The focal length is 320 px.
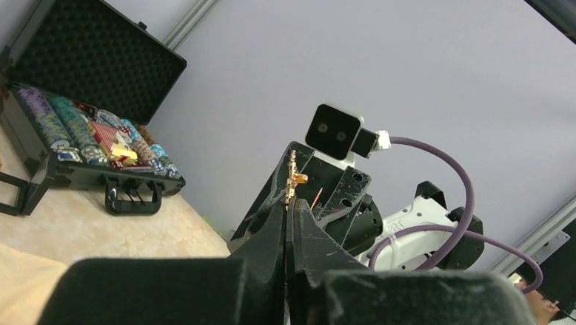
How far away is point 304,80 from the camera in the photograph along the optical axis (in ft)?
2.700

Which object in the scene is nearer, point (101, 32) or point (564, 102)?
point (101, 32)

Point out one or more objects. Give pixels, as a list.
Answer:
- brooch (295, 178)

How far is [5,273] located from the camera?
3.4cm

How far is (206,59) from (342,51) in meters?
0.360

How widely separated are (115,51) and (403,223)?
0.650 m

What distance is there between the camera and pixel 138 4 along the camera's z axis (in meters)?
0.716

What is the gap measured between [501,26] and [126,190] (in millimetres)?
904

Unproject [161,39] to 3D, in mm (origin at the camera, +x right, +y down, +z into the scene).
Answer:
(-335, -325, 846)

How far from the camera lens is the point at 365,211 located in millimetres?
315

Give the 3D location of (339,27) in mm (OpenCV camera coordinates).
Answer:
(130, -341, 806)

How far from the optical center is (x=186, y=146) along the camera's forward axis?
87.2 centimetres

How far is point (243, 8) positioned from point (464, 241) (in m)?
0.756

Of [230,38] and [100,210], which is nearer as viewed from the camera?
[100,210]

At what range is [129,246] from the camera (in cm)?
54.5

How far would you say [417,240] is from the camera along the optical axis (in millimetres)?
394

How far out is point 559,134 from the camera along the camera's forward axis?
0.724 metres
